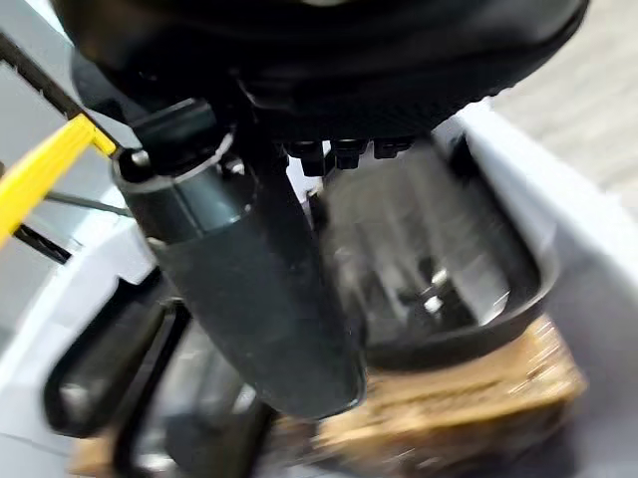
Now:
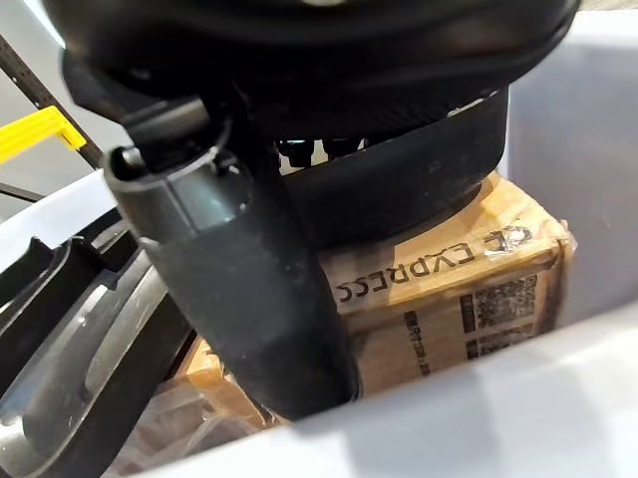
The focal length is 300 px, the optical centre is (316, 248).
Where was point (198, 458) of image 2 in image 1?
out of view
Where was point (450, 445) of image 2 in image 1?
out of view
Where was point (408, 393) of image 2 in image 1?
out of view
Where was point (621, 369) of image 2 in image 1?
out of view
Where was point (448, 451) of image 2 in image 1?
out of view
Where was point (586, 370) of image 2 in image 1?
out of view
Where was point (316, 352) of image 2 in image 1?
on the gripper
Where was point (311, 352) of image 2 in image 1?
on the gripper
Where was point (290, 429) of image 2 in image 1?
out of view
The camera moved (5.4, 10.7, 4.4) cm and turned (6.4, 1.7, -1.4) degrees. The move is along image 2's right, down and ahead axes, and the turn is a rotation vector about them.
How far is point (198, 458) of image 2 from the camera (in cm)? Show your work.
In image 1: out of view, so can't triangulate
Depth ≈ 7.4 cm
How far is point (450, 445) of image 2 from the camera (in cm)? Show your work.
In image 1: out of view, so can't triangulate
Depth ≈ 6.1 cm
